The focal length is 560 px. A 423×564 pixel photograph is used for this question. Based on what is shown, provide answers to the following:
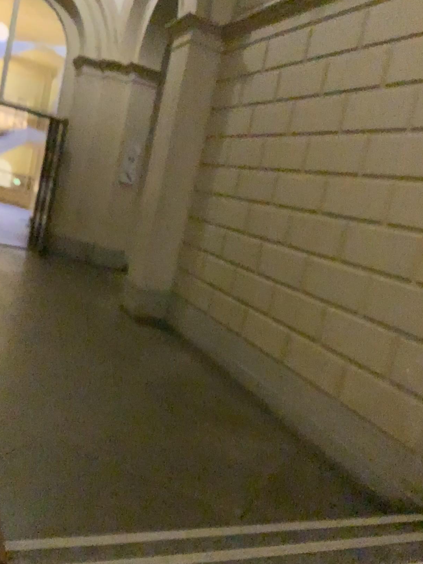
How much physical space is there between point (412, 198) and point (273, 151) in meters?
1.64

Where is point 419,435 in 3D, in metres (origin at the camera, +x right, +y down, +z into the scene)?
(1.05, 0.78, 2.83)

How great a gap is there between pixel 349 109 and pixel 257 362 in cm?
194

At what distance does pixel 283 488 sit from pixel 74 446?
1.11 m

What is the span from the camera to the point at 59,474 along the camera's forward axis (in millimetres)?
2591

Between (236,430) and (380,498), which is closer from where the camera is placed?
(380,498)

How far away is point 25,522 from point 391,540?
1391 millimetres

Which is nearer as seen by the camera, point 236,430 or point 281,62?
point 236,430

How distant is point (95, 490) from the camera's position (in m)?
2.52

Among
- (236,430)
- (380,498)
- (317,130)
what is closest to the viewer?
(380,498)

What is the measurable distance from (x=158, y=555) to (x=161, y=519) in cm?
59

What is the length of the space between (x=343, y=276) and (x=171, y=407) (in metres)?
1.43

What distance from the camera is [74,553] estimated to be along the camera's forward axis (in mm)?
1814

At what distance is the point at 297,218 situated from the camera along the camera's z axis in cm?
408

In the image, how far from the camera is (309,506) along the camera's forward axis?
2798 mm

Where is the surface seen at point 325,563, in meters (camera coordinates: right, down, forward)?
(0.40, 0.98, 1.94)

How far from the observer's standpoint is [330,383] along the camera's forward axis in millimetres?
3518

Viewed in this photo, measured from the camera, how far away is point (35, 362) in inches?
158

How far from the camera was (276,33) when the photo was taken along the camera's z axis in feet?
15.5

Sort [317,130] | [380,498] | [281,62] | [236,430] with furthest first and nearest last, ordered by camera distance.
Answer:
[281,62] > [317,130] > [236,430] > [380,498]

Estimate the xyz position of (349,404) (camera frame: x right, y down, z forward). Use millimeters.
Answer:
(823, 732, 3348)

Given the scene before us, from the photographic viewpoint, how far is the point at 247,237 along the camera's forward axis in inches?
185
